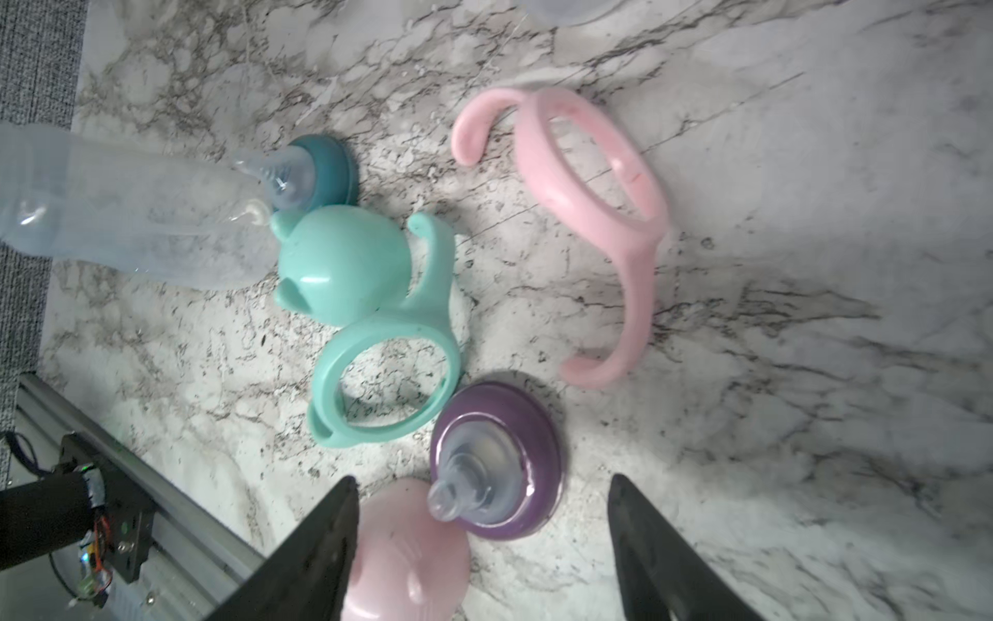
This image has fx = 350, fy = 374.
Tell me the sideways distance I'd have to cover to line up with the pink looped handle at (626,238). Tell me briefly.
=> Probably 0.045 m right.
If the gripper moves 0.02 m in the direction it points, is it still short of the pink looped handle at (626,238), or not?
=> Yes.
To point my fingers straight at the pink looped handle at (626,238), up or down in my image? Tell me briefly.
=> Up, as the camera sees it.
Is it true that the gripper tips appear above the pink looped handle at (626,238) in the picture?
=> No.
